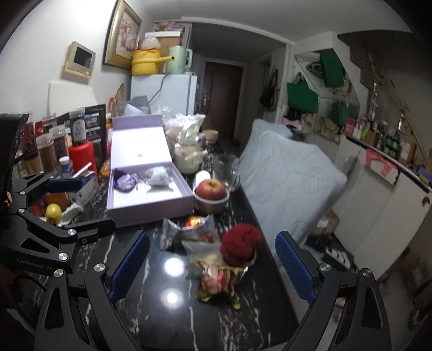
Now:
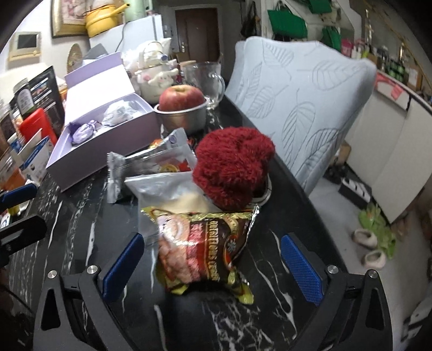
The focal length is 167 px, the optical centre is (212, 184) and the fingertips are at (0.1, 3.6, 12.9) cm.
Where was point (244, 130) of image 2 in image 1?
[247, 226]
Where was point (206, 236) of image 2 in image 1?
[225, 275]
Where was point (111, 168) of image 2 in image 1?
[165, 229]
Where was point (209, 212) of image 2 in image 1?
[225, 265]
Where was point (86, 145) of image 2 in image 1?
[143, 205]
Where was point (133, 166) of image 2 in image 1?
[183, 233]
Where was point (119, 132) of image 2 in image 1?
[168, 203]
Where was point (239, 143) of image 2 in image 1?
[244, 236]
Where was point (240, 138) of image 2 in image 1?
[244, 233]
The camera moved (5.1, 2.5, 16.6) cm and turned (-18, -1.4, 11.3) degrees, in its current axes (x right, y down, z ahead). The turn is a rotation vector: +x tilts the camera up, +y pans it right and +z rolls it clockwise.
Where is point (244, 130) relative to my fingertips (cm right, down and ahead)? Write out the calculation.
Same point in image 1: (247, 226)
Lens distortion: too large to triangulate
Estimated depth ≈ 16.7 cm
Right of the camera ≈ 3.3 cm
Down from the camera ≈ -5.7 cm
Offset = (right, down, depth) - fingertips = (3.3, -5.7, 16.7) - (0.1, 3.6, 12.9) = (3.2, -9.3, 3.8) cm
If I closed now, would that point be between the fingertips? no
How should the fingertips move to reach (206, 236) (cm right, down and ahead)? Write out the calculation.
Same point in image 1: (225, 275)
Lens distortion: too large to triangulate
Estimated depth ≈ 10.4 cm
Right of the camera ≈ -0.4 cm
Down from the camera ≈ 3.4 cm
Offset = (right, down, depth) - fingertips = (-0.4, 3.4, 10.4) - (0.1, 3.6, 12.9) = (-0.5, -0.2, -2.5) cm
If I closed now, would that point be between the fingertips? yes
